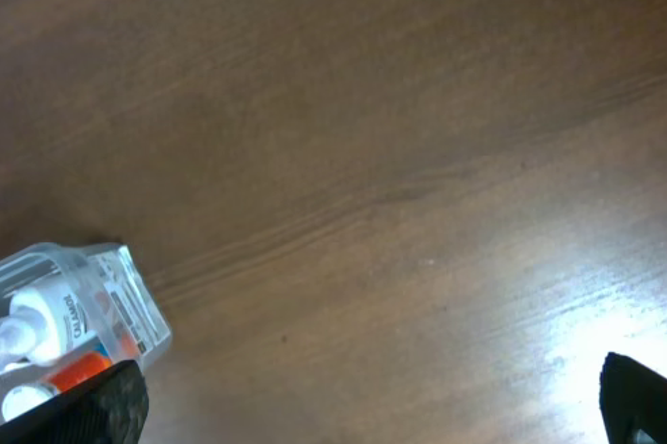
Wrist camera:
Ignoring sideways offset, the container at (76,289) is ahead of the fingertips along the gripper's axis by 0.202 metres.
To grasp the container at (76,289), the jaws have to slide left.
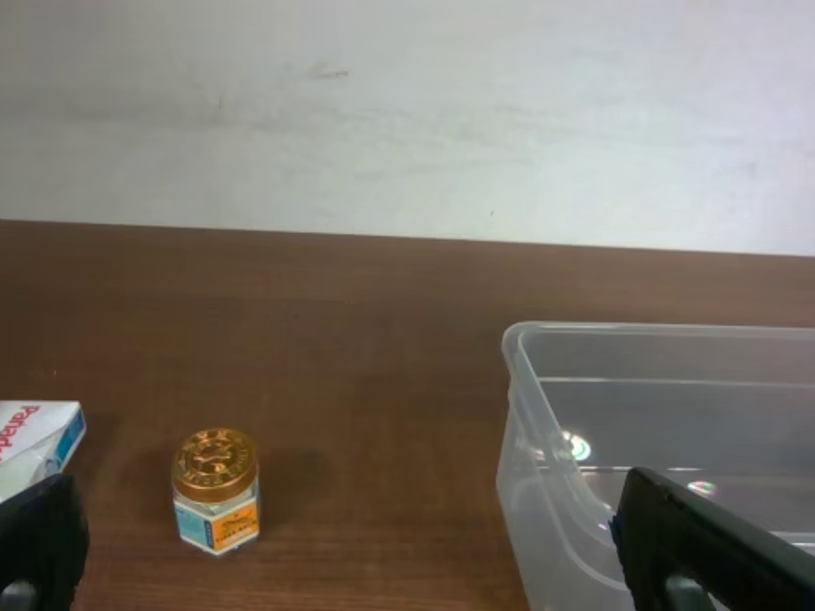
Ignoring sideways offset, the gold lid is ahead of the fingertips along the gripper's axis by 0.134 metres.
To grasp the gold lid, the jaws have to slide left.
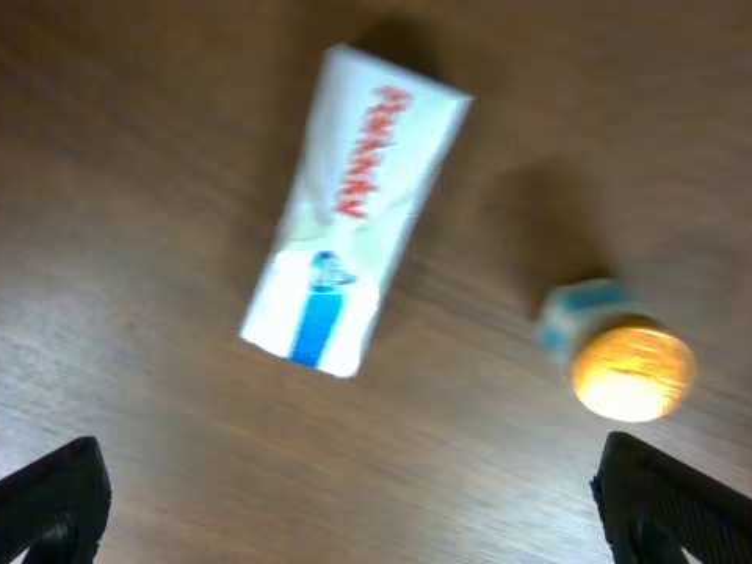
Ignoring sideways offset, the gold lid is ahead of the fingertips along the gripper's axis by 0.081 metres.
To grasp the gold lid, the jaws have to slide right.
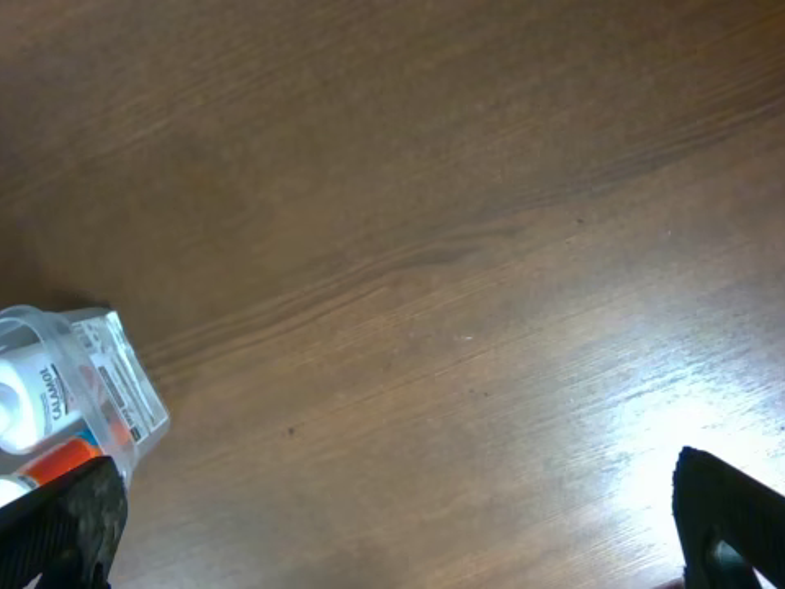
Ignoring sideways offset, the white bottle is ahead of the fingertips along the gripper's axis by 0.179 metres.
To grasp the white bottle, the jaws have to slide left.
